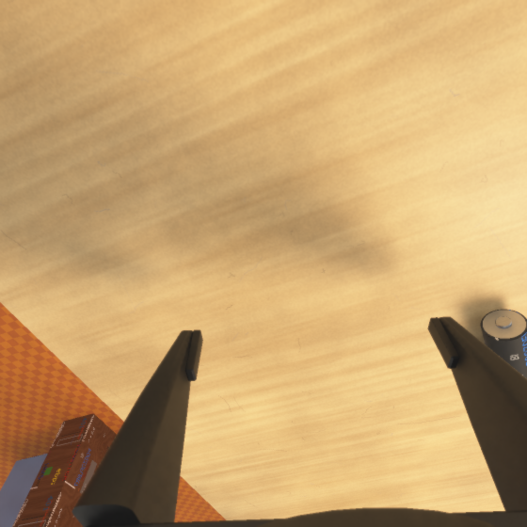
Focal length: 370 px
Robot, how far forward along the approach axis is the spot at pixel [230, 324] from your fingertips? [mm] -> 18 millimeters
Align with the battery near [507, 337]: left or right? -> Right
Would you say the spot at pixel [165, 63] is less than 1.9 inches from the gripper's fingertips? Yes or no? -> No
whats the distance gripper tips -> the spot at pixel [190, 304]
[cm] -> 4.6 centimeters
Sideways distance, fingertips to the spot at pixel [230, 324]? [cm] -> 2.8 centimeters to the left
